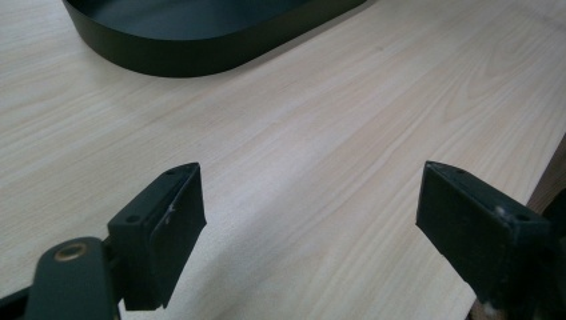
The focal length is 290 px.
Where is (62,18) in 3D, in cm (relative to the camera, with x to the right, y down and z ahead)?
(-15.6, -10.1, 20.4)

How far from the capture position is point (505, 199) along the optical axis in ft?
0.23

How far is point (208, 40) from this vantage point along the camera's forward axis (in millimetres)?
175

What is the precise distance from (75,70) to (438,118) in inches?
9.76

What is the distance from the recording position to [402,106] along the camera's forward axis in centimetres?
21.0

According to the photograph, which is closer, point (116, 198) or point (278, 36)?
point (116, 198)

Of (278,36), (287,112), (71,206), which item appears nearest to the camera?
(71,206)

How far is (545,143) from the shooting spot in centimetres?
21.2

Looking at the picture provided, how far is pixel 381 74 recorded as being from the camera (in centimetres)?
22.6

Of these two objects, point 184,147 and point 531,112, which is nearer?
point 184,147

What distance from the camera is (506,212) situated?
6.4 cm

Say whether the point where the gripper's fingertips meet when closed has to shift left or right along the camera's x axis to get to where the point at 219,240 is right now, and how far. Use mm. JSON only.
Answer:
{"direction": "left", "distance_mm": 41}

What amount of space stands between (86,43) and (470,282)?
241mm

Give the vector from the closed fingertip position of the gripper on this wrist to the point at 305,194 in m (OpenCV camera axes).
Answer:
(0.002, 0.013, 0.049)

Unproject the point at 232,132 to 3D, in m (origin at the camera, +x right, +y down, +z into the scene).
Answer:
(-0.030, -0.016, 0.175)

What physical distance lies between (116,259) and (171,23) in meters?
0.20

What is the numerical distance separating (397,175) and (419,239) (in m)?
0.04

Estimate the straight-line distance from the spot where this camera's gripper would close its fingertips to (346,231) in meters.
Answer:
0.06

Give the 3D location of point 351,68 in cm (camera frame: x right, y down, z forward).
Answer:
(5.4, -7.0, 22.3)

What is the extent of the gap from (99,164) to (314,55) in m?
0.17

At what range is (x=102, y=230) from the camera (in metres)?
0.14

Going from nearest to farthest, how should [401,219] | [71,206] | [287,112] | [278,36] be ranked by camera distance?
1. [71,206]
2. [401,219]
3. [287,112]
4. [278,36]

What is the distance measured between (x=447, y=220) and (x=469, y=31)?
0.923 feet

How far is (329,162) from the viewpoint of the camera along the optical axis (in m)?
0.17

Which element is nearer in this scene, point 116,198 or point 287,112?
point 116,198

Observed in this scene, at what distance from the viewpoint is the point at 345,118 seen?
195mm

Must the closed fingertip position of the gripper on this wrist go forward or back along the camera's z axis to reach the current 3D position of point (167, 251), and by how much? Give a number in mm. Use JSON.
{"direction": "back", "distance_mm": 38}
